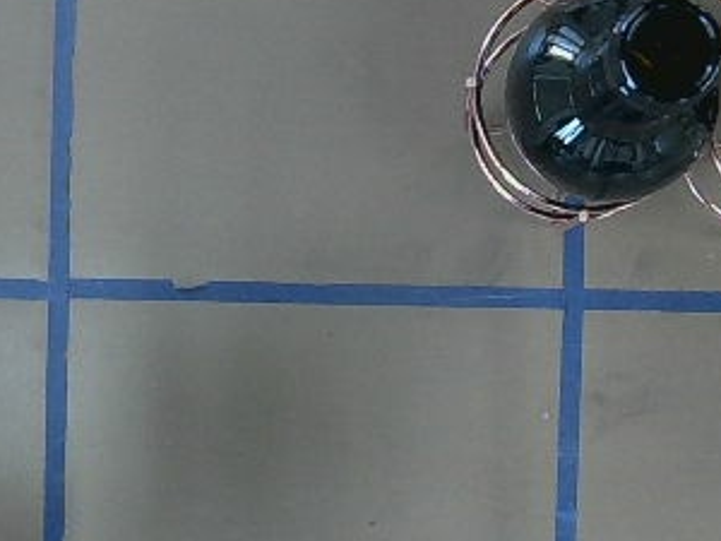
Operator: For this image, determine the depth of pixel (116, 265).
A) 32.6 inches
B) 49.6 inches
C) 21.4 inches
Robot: C
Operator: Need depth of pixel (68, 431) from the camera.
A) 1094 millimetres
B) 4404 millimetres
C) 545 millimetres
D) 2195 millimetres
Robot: C
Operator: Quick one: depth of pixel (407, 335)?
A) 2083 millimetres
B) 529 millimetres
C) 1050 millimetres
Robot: B
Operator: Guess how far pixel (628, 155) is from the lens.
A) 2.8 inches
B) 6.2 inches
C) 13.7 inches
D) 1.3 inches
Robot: C
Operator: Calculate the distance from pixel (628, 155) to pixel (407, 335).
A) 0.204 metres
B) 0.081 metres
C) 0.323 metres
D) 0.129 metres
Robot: A
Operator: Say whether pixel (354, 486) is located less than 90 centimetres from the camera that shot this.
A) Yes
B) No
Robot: A
